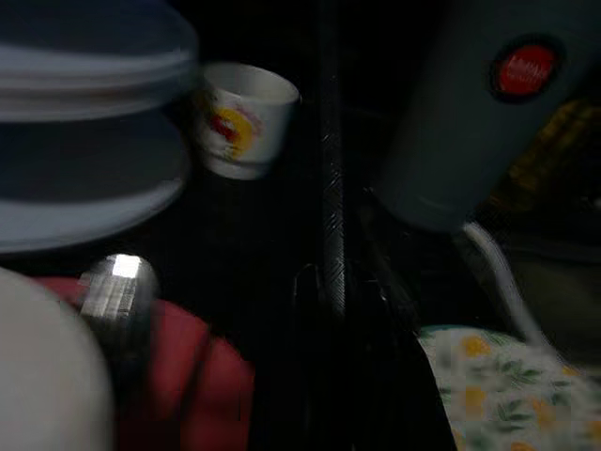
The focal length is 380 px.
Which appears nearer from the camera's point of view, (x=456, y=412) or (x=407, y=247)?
(x=456, y=412)

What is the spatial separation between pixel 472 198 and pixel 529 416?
205 millimetres

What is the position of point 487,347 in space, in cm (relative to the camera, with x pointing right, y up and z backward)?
(12.0, -8.0, -24.8)

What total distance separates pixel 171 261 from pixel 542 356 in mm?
257

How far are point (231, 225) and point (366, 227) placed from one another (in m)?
0.13

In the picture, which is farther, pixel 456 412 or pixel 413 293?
pixel 413 293

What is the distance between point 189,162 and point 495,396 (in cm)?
28.5

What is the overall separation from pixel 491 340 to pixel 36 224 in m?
0.30

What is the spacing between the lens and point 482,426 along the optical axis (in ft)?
0.68

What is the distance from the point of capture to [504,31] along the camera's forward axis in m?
0.28

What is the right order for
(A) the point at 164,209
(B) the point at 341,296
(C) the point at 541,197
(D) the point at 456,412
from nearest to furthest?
(B) the point at 341,296, (D) the point at 456,412, (A) the point at 164,209, (C) the point at 541,197

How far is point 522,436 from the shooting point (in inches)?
8.13

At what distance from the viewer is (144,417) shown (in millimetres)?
168

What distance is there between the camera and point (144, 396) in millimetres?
174

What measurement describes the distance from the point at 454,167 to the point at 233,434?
0.28 meters

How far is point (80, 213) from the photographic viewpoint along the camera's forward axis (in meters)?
0.25

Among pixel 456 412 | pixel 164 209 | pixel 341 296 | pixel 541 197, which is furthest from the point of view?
pixel 541 197

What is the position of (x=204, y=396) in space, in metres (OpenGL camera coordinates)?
(-0.048, -0.083, -0.184)

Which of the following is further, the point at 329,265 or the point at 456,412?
the point at 456,412

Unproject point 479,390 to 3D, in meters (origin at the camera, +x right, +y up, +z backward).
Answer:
(0.103, -0.097, -0.223)

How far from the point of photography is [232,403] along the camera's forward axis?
0.18 metres

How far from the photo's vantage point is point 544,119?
1.048 ft

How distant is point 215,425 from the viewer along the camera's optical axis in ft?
0.57
